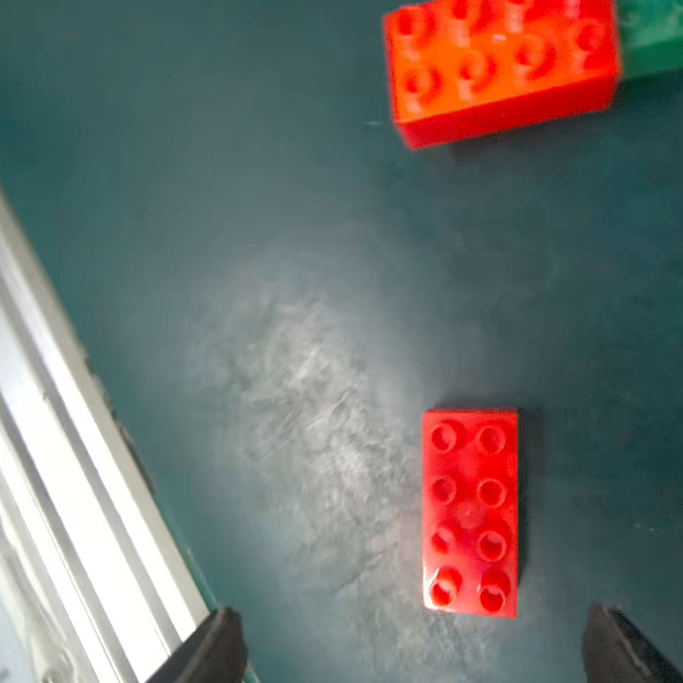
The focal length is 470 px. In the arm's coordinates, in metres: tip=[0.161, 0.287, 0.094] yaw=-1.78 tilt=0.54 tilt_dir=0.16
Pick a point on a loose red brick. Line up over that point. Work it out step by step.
Loose red brick: at (471, 513)
Where the gripper would land: (449, 542)
Gap right in the image ≈ 0.007 m
Gap up in the image ≈ 0.009 m
Image right, in the arm's axes = (cos(yaw), sin(yaw)) = (cos(-1.78), sin(-1.78)) = (-0.208, -0.978)
Image up, in the arm's axes = (-sin(yaw), cos(yaw)) = (0.978, -0.208)
Move = gap right × image right + gap up × image up = 0.007 × (-0.208, -0.978) + 0.009 × (0.978, -0.208) = (0.007, -0.009) m
Target = tip + move = (0.161, 0.287) + (0.007, -0.009) = (0.168, 0.278) m
Distance to move = √(0.007² + (-0.009)²) = 0.011 m
Lined up already (within 0.02 m)? 0.011 < 0.02, so yes
